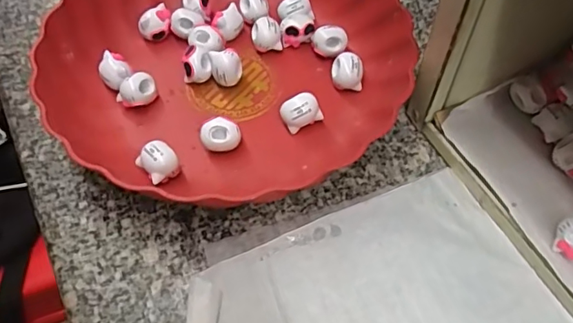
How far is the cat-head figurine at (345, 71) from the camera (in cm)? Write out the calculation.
Endpoints: (347, 51), (347, 89)
True size ≈ 2.7 cm
Size in pixels = 89 - 51 = 38 px
Focal length ≈ 520 px
Distance = focal length * true size / size in pixels = 520 * 2.7 / 38 = 36.9 cm
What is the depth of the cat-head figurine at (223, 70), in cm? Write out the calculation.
Endpoints: (226, 48), (226, 87)
True size ≈ 2.7 cm
Size in pixels = 87 - 48 = 39 px
Distance = focal length * true size / size in pixels = 520 * 2.7 / 39 = 36.0 cm
